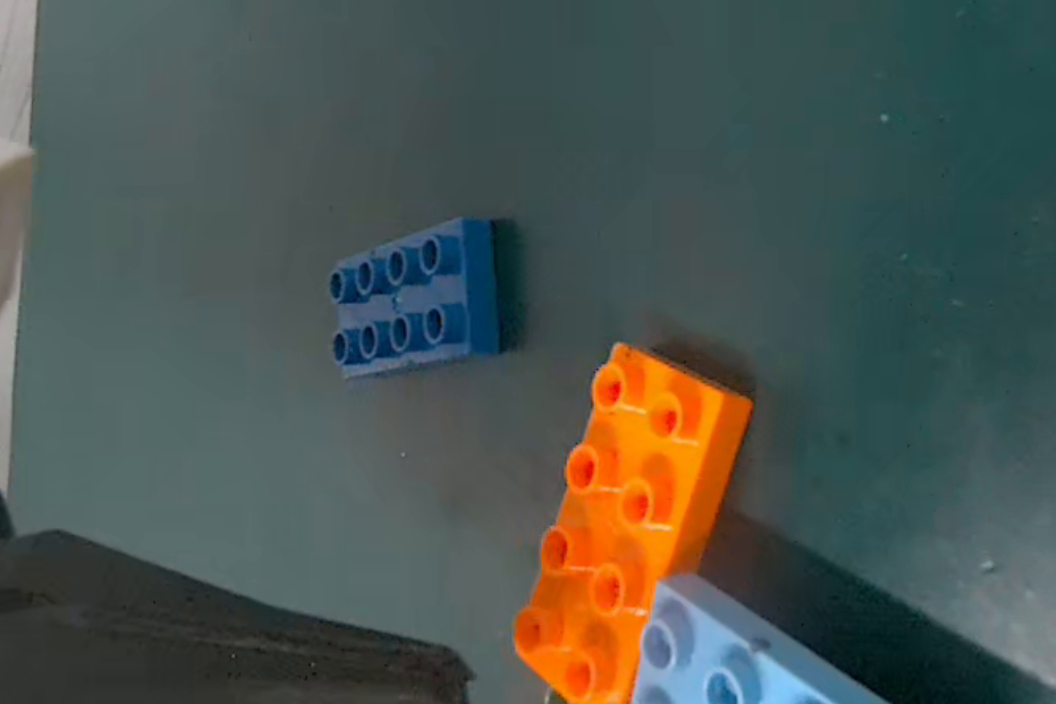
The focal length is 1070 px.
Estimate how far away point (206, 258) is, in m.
0.40
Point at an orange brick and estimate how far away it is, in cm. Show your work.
Pixel: (659, 442)
Edges: (570, 700), (680, 370)
Size in pixels = sqrt((680 - 570)**2 + (700 - 370)**2) = 348 px
Real size ~ 6.7 cm
Distance from the camera = focal length * real size / size in pixels = 1070 * 6.7 / 348 = 20.6 cm
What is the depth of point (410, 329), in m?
0.27
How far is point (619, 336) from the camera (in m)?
0.23
